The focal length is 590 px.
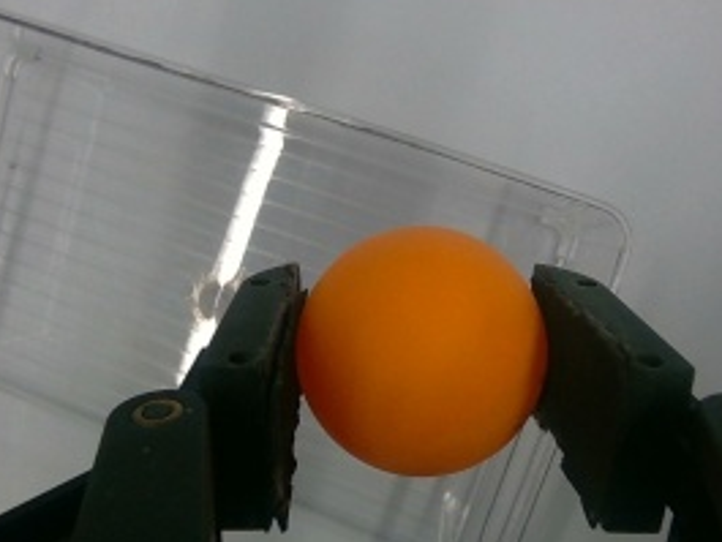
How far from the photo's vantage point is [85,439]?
0.27 m

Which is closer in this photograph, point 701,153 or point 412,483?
point 701,153

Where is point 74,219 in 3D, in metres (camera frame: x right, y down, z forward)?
(-0.125, -0.023, 0.257)

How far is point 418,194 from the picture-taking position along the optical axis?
23.1cm

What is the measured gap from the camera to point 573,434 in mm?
81

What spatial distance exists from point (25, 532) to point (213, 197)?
0.20 m

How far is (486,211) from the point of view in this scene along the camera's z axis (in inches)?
8.93

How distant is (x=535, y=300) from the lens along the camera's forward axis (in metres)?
0.10

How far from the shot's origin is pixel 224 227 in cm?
24.5

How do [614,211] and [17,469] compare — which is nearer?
[614,211]

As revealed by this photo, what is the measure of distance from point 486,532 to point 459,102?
172 millimetres

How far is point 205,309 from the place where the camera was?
25.0 cm

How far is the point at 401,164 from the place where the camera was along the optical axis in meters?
0.23

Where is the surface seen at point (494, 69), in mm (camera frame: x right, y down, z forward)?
(50, -76, 222)

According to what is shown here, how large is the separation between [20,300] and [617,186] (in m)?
0.26

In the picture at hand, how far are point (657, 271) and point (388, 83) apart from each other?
0.12 meters

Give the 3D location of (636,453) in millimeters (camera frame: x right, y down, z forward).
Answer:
(33, 22, 71)

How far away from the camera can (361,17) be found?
229mm

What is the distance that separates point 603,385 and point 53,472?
0.27 meters

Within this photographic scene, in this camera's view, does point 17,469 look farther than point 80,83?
Yes

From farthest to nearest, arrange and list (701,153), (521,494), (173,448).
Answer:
(521,494)
(701,153)
(173,448)

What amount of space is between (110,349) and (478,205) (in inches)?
6.69

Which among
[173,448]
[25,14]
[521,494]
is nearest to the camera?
[173,448]
